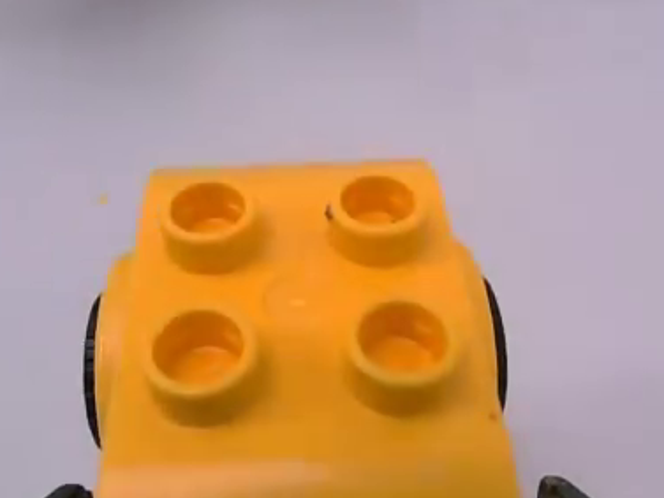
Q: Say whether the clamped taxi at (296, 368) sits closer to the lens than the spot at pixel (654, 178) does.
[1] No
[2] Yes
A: [2] Yes
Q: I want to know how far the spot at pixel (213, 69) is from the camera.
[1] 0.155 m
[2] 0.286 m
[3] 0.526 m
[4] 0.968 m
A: [2] 0.286 m
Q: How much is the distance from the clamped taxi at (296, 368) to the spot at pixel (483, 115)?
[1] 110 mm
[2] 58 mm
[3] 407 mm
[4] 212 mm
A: [4] 212 mm
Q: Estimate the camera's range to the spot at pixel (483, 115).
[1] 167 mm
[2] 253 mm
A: [2] 253 mm
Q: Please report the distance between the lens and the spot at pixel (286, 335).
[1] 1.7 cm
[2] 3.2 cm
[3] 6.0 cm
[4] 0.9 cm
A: [3] 6.0 cm
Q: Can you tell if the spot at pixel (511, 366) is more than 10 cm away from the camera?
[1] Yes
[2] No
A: [1] Yes
